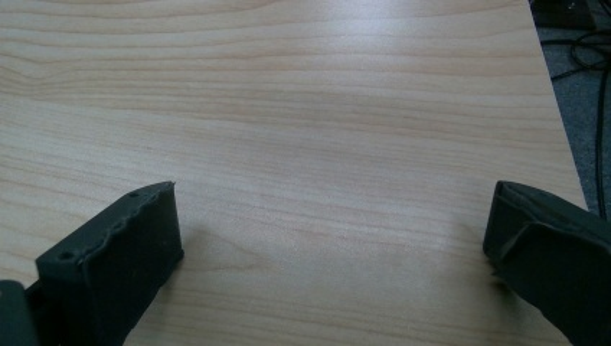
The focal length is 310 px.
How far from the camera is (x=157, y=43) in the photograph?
13.8 centimetres

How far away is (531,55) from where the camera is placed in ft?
0.434

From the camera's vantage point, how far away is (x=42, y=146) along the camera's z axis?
0.115m

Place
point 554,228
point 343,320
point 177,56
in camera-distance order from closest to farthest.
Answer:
point 554,228, point 343,320, point 177,56

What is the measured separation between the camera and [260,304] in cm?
9.0

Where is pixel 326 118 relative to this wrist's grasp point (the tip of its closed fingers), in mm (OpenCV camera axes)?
(-1, -27, 6)

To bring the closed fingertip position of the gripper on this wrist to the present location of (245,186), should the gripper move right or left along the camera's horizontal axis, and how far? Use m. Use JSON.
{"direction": "left", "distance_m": 0.029}

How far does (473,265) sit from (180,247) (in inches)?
3.52

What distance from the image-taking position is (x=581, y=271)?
59 mm

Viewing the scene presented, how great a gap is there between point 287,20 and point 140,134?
3.20 inches

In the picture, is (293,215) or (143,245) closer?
(143,245)

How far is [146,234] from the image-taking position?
0.229 feet

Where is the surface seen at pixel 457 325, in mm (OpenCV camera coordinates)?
(43, 43, 87)

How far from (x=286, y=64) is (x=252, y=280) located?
87 mm

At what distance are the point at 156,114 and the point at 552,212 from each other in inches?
4.99

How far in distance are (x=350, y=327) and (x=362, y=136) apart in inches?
2.51

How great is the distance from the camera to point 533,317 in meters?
0.087

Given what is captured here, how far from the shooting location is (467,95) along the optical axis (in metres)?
0.123

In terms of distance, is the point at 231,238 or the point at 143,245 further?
the point at 231,238

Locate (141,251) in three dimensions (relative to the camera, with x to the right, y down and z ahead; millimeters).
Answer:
(-36, 17, 68)

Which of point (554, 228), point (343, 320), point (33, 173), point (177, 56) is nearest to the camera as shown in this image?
point (554, 228)

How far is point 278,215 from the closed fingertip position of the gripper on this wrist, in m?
0.022

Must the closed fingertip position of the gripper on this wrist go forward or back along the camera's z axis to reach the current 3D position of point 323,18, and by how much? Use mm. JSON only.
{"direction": "forward", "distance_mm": 31}

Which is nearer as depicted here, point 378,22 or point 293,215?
point 293,215

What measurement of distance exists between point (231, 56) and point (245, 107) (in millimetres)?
28

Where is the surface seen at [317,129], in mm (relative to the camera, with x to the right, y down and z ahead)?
(5, -16, 117)

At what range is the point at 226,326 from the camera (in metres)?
0.088
